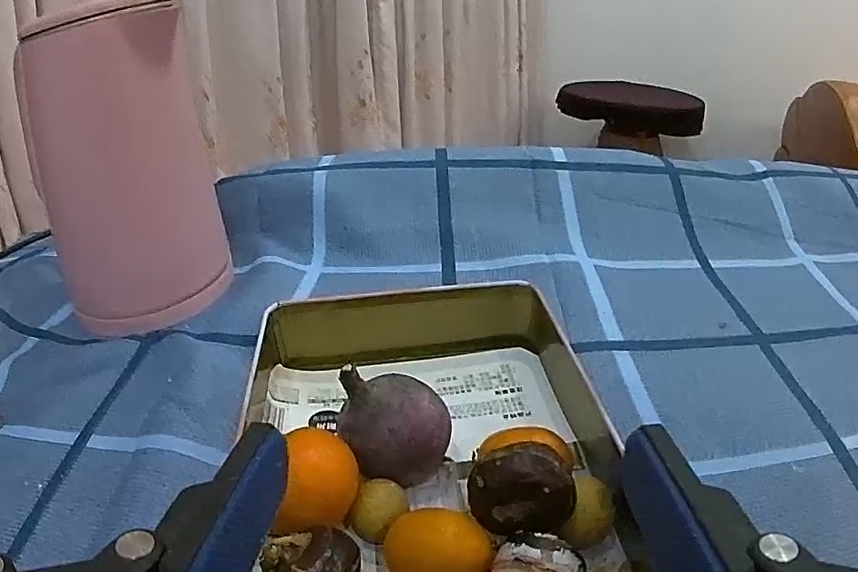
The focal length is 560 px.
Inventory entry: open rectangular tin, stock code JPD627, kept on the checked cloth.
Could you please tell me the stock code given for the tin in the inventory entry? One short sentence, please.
The tin's stock code is JPD627.
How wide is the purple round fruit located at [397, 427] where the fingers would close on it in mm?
48
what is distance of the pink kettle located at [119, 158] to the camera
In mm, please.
305
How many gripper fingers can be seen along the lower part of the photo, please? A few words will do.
Two gripper fingers.
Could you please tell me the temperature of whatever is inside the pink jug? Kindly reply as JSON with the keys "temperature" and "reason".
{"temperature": null, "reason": "The photo cannot show how hot or cold the contents are."}
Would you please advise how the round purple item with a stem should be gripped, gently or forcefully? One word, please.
Gently
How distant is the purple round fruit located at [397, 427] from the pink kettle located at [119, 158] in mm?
249
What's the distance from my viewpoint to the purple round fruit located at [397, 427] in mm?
220
